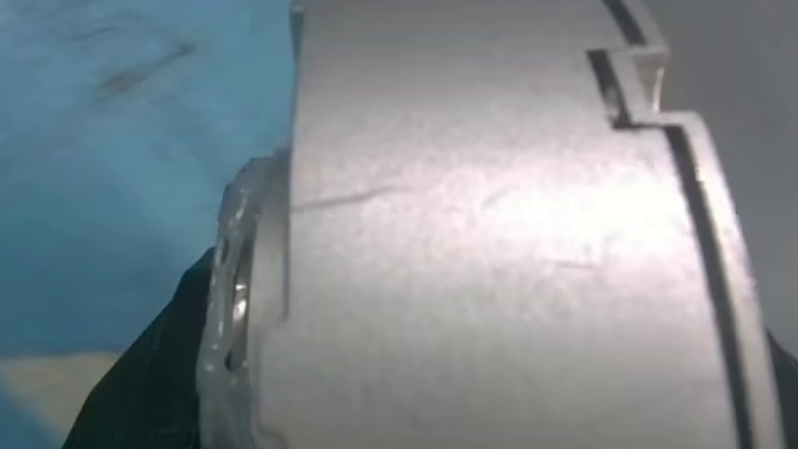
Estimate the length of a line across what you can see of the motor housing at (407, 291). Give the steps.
Real span ≈ 5.1 cm
Edges: (209, 300), (750, 276)
Apparent span = √((750 - 209)² + (300 - 276)²) = 542 px
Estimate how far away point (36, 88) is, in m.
0.173
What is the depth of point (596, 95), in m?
0.066
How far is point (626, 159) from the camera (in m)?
0.063
